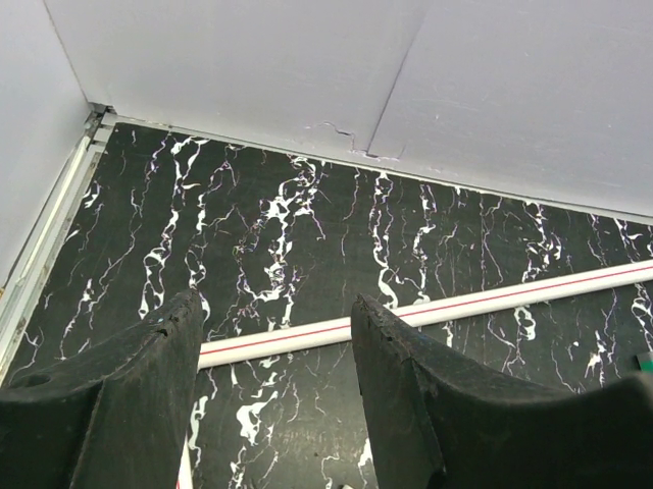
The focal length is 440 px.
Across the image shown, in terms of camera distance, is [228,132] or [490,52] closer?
[490,52]

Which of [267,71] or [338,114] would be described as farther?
[338,114]

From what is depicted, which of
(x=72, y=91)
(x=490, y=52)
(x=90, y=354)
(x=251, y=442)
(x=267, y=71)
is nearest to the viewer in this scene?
(x=90, y=354)

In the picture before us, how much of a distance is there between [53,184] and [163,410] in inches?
22.82

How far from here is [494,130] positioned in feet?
1.854

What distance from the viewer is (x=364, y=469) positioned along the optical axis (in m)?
0.446

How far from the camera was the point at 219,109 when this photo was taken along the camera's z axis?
57.7 cm

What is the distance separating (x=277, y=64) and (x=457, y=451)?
0.513m

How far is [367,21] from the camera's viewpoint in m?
0.457

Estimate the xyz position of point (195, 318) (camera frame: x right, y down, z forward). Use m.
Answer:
(-0.040, 0.023, 0.132)

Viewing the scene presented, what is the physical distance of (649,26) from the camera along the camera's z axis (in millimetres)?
439

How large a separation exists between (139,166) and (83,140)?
0.107 m

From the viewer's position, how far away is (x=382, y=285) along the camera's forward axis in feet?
1.774

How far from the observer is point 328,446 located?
1.474ft

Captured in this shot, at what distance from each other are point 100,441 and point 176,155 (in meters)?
0.558

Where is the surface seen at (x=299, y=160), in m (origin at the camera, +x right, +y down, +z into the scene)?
(-0.039, -0.115, 0.604)

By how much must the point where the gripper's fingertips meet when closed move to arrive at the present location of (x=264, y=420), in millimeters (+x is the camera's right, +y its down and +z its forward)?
(-47, 162, 300)

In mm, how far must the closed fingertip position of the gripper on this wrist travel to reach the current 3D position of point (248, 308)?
361

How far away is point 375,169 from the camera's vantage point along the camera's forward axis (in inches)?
24.40

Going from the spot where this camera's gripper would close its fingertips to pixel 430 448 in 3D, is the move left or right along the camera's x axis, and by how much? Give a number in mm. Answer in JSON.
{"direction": "right", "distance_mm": 34}

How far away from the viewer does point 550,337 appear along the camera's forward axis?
55.0 cm

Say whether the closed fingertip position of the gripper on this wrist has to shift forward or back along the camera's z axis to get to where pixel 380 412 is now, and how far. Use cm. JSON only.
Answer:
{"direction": "back", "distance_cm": 4.0}

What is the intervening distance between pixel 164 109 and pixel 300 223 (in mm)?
247

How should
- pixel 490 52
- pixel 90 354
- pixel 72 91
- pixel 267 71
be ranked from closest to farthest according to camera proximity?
pixel 90 354 → pixel 490 52 → pixel 267 71 → pixel 72 91

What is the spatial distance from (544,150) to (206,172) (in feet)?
1.418

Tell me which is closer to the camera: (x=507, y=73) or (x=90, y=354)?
(x=90, y=354)

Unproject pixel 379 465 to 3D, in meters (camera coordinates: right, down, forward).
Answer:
(0.013, 0.055, 0.110)
